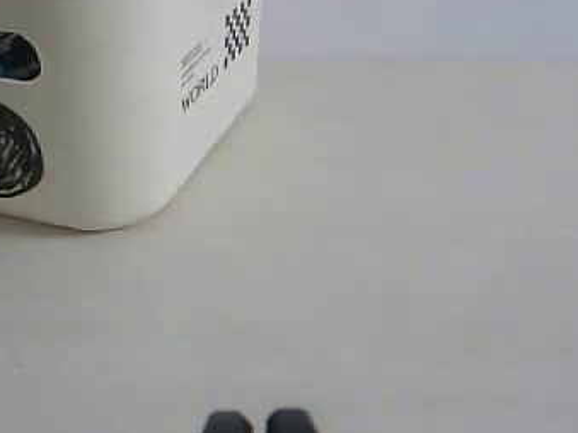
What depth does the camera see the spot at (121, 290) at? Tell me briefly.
0.42 m or so.
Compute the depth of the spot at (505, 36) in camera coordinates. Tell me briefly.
Estimated at 0.66 m.
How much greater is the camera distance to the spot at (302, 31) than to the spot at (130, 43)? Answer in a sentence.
It's 0.26 m deeper.
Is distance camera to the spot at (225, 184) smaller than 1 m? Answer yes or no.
yes
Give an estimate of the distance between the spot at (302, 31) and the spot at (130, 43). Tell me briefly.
Best guess: 0.28 m.
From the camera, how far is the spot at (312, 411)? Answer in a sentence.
It's roughly 0.36 m from the lens.
